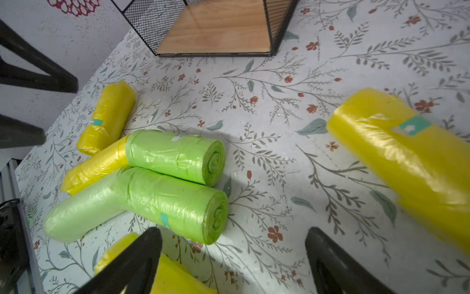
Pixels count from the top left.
left shift needed to align gripper with the yellow trash-bag roll seen at (x=101, y=133)? Answer yes or no.
Yes.
Find the left/right offset of the green roll seen at (x=188, y=157) relative to the tips of the gripper. In cm, please. Round it. Don't use digits.
Five centimetres left.
What is the depth value of the green roll seen at (x=188, y=157) (cm)? Round it. Don't use digits.
Eighteen centimetres.
From the fingertips, how far forward (along the gripper axis) is the yellow trash-bag roll seen at (x=101, y=133) (cm)? Round it. Don't use digits.
Twenty centimetres.
